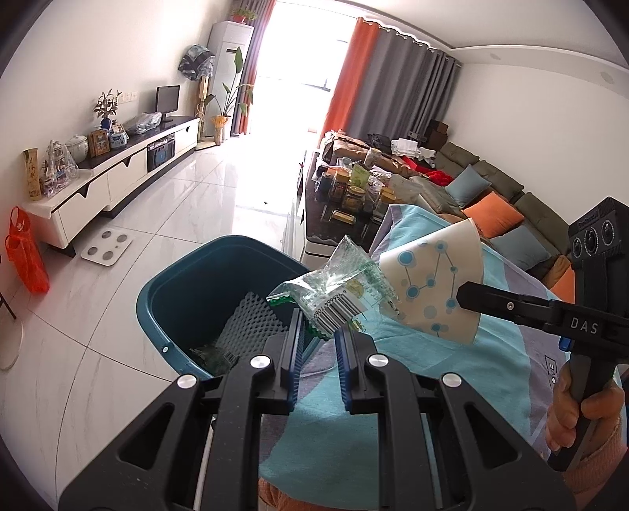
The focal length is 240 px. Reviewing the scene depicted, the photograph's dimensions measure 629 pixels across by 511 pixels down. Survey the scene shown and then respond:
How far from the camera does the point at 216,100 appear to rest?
2.225 meters

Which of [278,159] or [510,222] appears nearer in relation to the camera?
[510,222]

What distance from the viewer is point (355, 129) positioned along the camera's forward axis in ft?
9.654

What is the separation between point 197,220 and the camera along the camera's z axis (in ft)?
4.369

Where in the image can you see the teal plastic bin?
[185, 291]

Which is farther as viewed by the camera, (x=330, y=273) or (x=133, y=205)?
(x=133, y=205)

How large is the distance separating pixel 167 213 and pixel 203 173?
0.683m

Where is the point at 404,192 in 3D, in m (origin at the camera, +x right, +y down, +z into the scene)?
(0.392, -0.263, 1.026)

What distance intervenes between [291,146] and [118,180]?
7.551 feet

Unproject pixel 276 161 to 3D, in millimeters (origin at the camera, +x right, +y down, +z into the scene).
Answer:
(-449, -963, 2453)

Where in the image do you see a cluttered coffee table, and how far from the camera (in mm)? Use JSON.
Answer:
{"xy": [346, 212], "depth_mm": 1009}

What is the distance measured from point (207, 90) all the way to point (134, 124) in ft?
3.828

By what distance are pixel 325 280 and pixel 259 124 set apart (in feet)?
11.700

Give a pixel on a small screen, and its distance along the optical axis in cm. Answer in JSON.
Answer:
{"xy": [168, 98], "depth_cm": 160.3}

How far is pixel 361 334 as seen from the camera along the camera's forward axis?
0.097 meters

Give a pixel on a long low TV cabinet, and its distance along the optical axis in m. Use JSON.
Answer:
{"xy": [118, 173], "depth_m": 1.050}

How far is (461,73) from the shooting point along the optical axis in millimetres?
2217

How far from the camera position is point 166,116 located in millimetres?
1770

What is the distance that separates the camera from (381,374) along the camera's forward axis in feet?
0.232

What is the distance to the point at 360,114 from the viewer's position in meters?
2.812

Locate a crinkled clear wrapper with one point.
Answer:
[338, 289]

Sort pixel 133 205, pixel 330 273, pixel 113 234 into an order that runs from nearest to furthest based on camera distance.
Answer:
1. pixel 330 273
2. pixel 113 234
3. pixel 133 205

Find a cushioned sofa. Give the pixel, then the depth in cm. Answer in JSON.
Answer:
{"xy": [507, 197], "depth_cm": 145.5}
